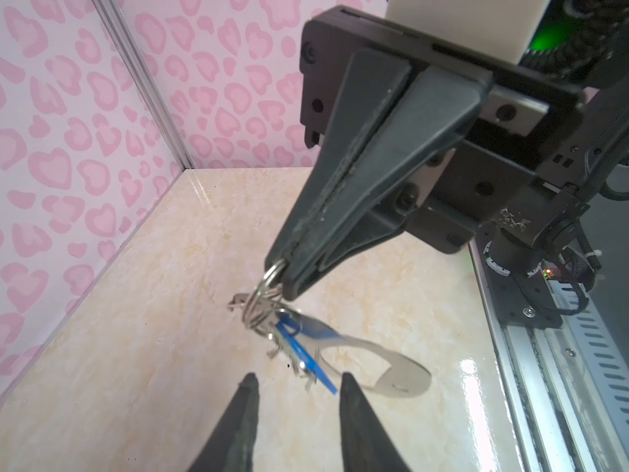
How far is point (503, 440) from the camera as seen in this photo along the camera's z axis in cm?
30.2

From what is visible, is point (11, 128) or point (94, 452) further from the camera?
point (11, 128)

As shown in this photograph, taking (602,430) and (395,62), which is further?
(602,430)

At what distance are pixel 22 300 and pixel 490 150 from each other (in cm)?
67.2

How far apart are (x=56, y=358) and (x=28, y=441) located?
114 mm

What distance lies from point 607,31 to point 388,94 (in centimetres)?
7.2

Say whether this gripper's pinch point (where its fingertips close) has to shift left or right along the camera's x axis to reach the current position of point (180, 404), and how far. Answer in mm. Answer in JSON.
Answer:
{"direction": "left", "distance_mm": 178}

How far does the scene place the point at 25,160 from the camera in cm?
42.2

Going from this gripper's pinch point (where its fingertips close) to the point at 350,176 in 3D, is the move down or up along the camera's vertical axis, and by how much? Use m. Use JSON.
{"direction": "up", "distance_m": 0.067}

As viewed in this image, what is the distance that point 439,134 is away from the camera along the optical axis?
0.080m

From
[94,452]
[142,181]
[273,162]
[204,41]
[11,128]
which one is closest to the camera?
[94,452]

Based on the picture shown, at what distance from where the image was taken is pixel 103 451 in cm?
32.5

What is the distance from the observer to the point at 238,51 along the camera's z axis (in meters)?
0.583

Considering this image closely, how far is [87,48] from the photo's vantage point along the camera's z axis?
513 mm

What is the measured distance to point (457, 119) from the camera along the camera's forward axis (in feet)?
0.266

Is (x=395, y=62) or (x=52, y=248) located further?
(x=52, y=248)

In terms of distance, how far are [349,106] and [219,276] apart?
1.512 feet

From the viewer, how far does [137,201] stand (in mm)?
646

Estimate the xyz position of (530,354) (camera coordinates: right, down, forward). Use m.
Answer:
(0.272, 0.139, 0.354)

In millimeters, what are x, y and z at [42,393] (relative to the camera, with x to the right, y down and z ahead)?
(-425, 230, 381)

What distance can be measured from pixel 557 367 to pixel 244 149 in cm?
75.3

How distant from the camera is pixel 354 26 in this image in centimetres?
9.9

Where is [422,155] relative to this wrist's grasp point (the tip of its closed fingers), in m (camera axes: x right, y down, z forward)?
(0.040, -0.073, -0.012)

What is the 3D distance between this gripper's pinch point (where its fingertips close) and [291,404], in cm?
29.2

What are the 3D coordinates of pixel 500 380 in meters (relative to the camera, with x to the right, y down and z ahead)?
(0.226, 0.165, 0.339)

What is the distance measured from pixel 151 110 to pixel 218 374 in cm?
65.1

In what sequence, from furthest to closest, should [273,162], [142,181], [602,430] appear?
[273,162], [142,181], [602,430]
